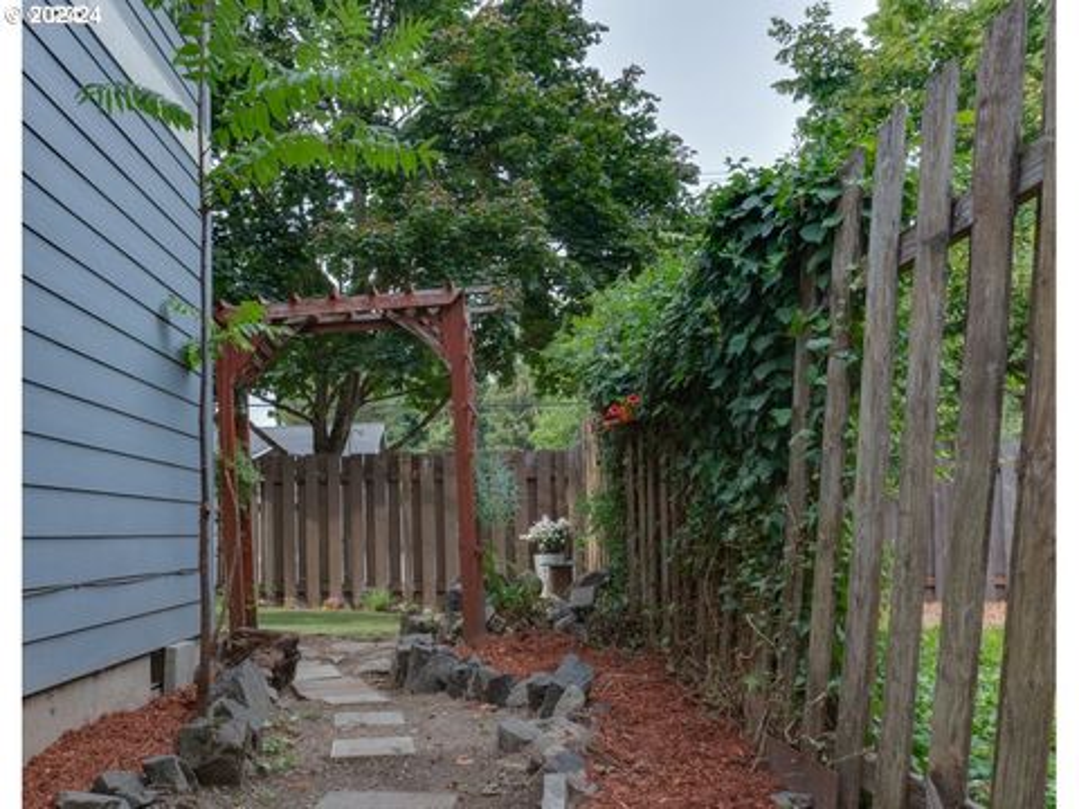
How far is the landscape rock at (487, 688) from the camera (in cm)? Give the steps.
Edge pixels: (469, 679), (510, 693)
Actual size: about 19.9 cm
Size in pixels = sqrt((510 - 469)^2 + (693 - 679)^2) = 43 px
Focal length: about 950 px
Depth = focal length * actual size / size in pixels = 950 * 19.9 / 43 = 439.7 cm
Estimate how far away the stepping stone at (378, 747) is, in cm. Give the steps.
Edge pixels: (330, 749), (415, 745)
Actual size: about 32.0 cm
Size in pixels = sqrt((415 - 330)^2 + (749 - 745)^2) = 85 px
Depth = focal length * actual size / size in pixels = 950 * 32.0 / 85 = 357.6 cm
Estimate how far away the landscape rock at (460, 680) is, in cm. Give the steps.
Edge pixels: (465, 662), (465, 699)
Actual size: about 17.9 cm
Size in pixels = 699 - 662 = 37 px
Depth = focal length * actual size / size in pixels = 950 * 17.9 / 37 = 459.6 cm
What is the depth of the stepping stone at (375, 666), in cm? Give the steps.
Edge pixels: (358, 667), (392, 665)
Actual size: about 19.9 cm
Size in pixels = sqrt((392 - 358)^2 + (667 - 665)^2) = 34 px
Depth = focal length * actual size / size in pixels = 950 * 19.9 / 34 = 556.0 cm
